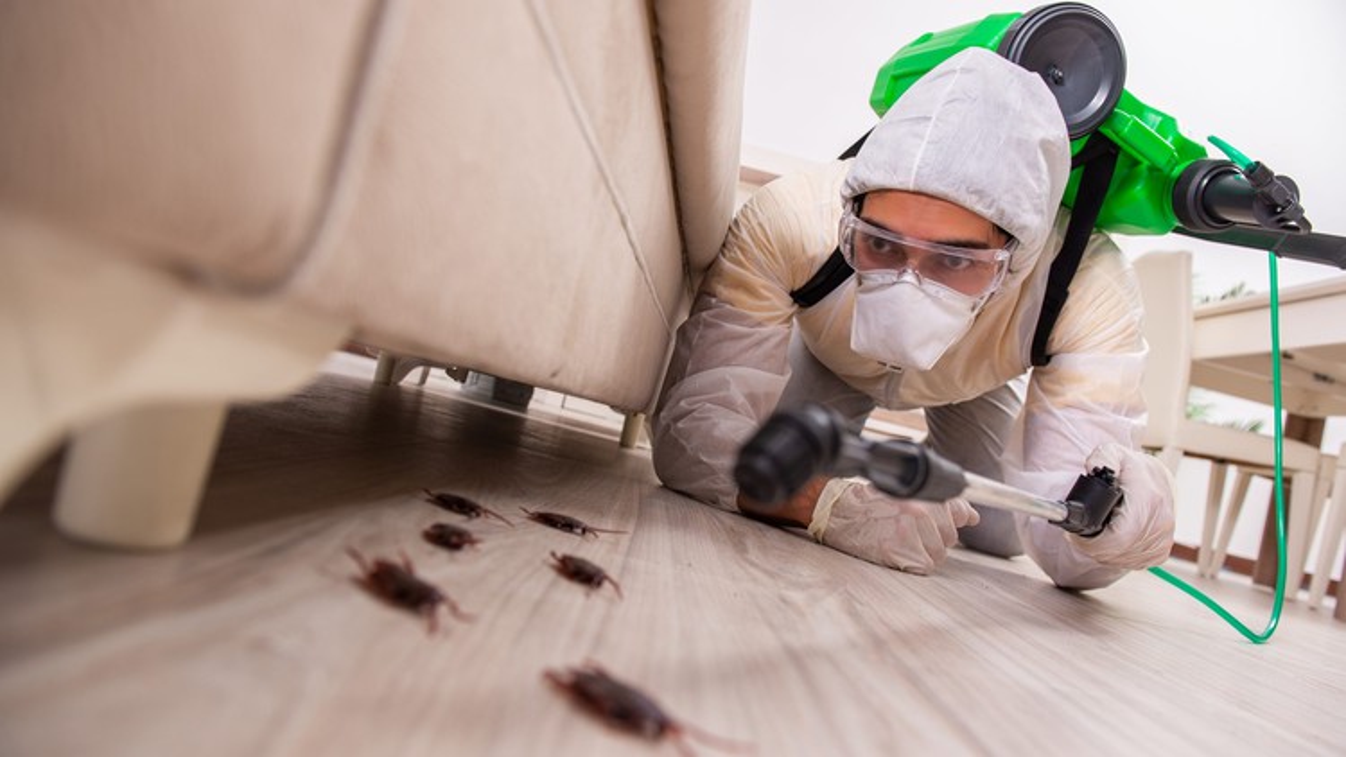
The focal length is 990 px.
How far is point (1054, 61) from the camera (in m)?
1.166
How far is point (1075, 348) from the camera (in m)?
1.174
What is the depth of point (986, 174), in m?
0.974
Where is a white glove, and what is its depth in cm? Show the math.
Position in the image: (889, 526)
Opposite edges: (813, 513), (975, 524)
Span in pixels = √((975 − 813)² + (524 − 513)²) = 162 px
Actual span ≈ 16.7 cm
Distance from the camera = focal length × actual span / span in pixels = 990 × 16.7 / 162 = 102.1 cm
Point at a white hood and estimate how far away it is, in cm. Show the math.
Position in the image: (975, 147)
Opposite edges: (887, 113), (1065, 185)
Span in pixels = √((1065 − 887)² + (185 − 113)²) = 192 px
Actual span ≈ 19.4 cm
Distance from the camera = focal length × actual span / span in pixels = 990 × 19.4 / 192 = 100.0 cm
